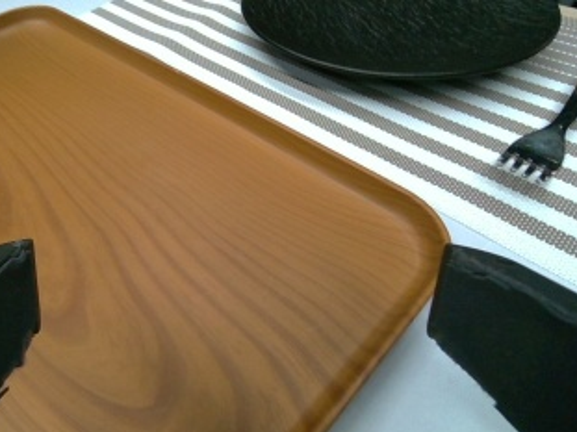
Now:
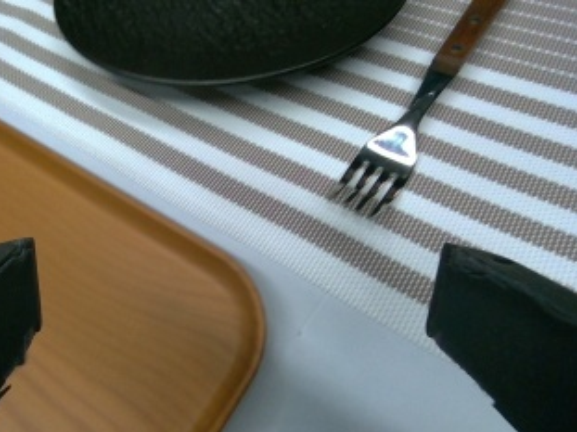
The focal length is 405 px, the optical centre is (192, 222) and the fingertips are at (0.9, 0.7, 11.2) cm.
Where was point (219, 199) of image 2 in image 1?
[386, 163]
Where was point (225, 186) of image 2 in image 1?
[390, 155]
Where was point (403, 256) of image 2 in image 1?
[558, 224]
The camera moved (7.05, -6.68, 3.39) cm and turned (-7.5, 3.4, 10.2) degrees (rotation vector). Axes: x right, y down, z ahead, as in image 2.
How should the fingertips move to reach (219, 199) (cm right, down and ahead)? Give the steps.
In image 1: (386, 163)
Lens distortion: small
Without the rotation = (386, 163) rotated by (7.5, -3.4, -10.2) degrees = (345, 78)
Parallax in x = 345 - 219 = 126 px
Pixels from centre = 345 - 192 = 153 px
Depth = (focal length * move right - pixels from centre * move ahead) / parallax = (405 * 7.05 - 153 * 3.39) / 126 = (2855.25 - 518.67) / 126 = 2336.58 / 126 = 18.5 cm
Right of the camera = (x - centre x) * depth / focal length = (219 - 192) * 18.5 / 405 = 1.2 cm
Down from the camera = (y - centre y) * depth / focal length = (199 - 222) * 18.5 / 405 = -1.1 cm
From the fingertips = (right, down, depth) - fingertips = (1.2, -1.1, 18.5) - (0.9, 0.7, 11.2) = (0.3, -1.8, 7.3) cm
Between the fingers? no
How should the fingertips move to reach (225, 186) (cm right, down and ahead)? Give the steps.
In image 1: (390, 155)
Lens distortion: small
Without the rotation = (390, 155) rotated by (7.5, -3.4, -10.2) degrees = (348, 69)
Parallax in x = 348 - 225 = 123 px
Pixels from centre = 348 - 192 = 156 px
Depth = (focal length * move right - pixels from centre * move ahead) / parallax = (405 * 7.05 - 156 * 3.39) / 123 = (2855.25 - 528.84) / 123 = 2326.41 / 123 = 18.9 cm
Right of the camera = (x - centre x) * depth / focal length = (225 - 192) * 18.9 / 405 = 1.5 cm
Down from the camera = (y - centre y) * depth / focal length = (186 - 222) * 18.9 / 405 = -1.7 cm
From the fingertips = (right, down, depth) - fingertips = (1.5, -1.7, 18.9) - (0.9, 0.7, 11.2) = (0.6, -2.4, 7.7) cm
Between the fingers? no
